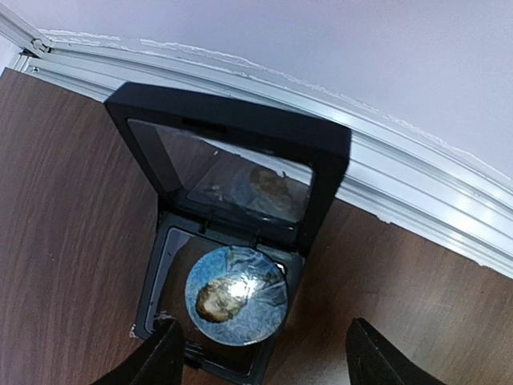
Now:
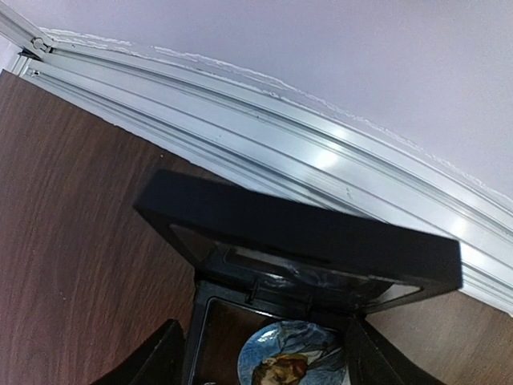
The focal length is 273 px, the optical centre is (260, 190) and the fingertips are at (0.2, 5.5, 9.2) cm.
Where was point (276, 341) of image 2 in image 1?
[223, 263]
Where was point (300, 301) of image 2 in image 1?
[249, 233]
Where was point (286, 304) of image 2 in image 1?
[236, 235]
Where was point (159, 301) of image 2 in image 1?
[133, 249]
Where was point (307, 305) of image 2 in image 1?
[254, 237]
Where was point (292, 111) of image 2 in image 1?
[260, 88]
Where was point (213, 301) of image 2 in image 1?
[173, 231]
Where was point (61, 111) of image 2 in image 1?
[57, 96]
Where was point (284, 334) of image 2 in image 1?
[231, 258]
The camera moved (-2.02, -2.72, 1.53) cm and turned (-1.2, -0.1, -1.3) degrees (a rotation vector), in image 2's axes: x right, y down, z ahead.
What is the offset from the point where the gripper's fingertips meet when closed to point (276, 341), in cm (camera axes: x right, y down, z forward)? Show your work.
In image 1: (223, 263)
Lens distortion: too large to triangulate
Estimated depth ≈ 8.8 cm
Right of the camera ≈ 0.6 cm
Down from the camera ≈ 5.4 cm
Offset = (right, down, depth) − fingertips = (0.6, 5.4, 8.8) − (0.2, 5.5, 9.2) = (0.4, -0.1, -0.4) cm
Between the fingers? yes
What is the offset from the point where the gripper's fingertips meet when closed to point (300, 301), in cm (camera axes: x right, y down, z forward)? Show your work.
In image 1: (249, 233)
Lens distortion: too large to triangulate
Estimated depth ≈ 9.3 cm
Right of the camera ≈ 1.5 cm
Down from the camera ≈ 4.0 cm
Offset = (right, down, depth) − fingertips = (1.5, 4.0, 9.3) − (0.2, 5.5, 9.2) = (1.3, -1.5, 0.1) cm
Between the fingers? maybe
